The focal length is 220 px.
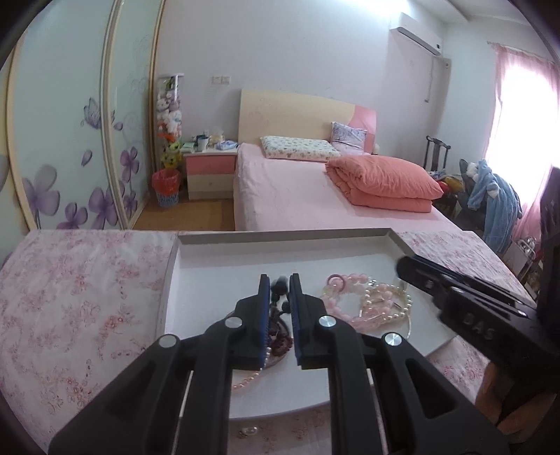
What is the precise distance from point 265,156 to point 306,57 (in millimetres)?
1147

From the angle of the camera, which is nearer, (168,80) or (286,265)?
(286,265)

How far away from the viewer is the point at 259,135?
1.906m

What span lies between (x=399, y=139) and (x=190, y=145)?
2424mm

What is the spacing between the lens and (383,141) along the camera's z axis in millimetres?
2251

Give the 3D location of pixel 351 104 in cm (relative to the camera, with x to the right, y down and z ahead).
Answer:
(76.3, -129.8, 189.9)

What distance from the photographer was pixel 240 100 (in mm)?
1700

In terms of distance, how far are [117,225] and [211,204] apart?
2.770 ft

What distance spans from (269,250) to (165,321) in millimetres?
159

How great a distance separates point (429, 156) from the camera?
79.49 inches

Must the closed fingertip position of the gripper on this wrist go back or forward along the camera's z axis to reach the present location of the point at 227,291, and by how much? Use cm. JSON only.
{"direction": "forward", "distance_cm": 9.5}

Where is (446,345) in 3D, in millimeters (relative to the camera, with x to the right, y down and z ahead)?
(204, 143, 172)

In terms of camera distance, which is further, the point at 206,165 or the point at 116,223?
the point at 206,165

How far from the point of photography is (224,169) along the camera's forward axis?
1.756 m

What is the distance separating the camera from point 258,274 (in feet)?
0.835

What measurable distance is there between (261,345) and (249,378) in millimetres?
109

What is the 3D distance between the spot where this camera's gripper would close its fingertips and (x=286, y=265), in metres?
0.142

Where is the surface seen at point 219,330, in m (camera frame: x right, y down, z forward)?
(-0.021, 0.036, 0.068)

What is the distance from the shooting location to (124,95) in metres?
1.016

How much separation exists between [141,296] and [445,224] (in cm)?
156.9

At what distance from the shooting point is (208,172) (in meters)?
1.740

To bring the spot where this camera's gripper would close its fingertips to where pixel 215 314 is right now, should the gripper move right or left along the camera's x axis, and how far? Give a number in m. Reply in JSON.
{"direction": "left", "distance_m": 0.064}

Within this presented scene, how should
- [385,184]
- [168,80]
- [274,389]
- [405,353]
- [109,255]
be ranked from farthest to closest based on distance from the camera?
[168,80]
[385,184]
[109,255]
[274,389]
[405,353]

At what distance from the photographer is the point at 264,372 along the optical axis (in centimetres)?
15.5

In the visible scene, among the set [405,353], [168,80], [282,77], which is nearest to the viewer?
[405,353]

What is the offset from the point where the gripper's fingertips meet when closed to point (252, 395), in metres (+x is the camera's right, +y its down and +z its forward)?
(-0.022, 0.101, 0.004)

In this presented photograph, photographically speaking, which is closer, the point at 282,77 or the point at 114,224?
the point at 114,224
